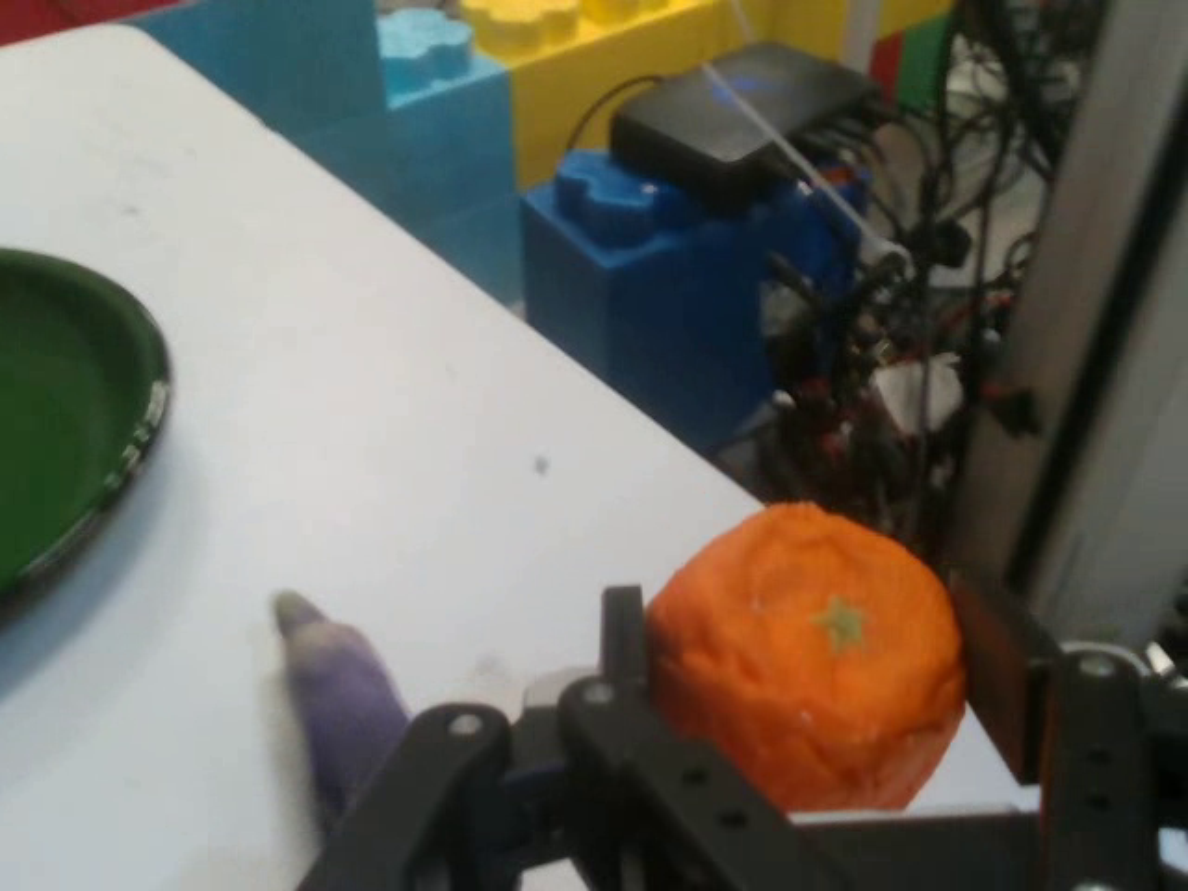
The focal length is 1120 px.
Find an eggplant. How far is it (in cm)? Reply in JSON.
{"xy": [340, 697], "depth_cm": 27.7}
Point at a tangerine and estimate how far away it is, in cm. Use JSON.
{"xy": [812, 650], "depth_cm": 15.9}
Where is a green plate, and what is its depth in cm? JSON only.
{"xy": [73, 427], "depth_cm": 39.4}
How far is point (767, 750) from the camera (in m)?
0.153
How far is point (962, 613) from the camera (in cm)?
17.2
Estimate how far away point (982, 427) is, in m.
0.680
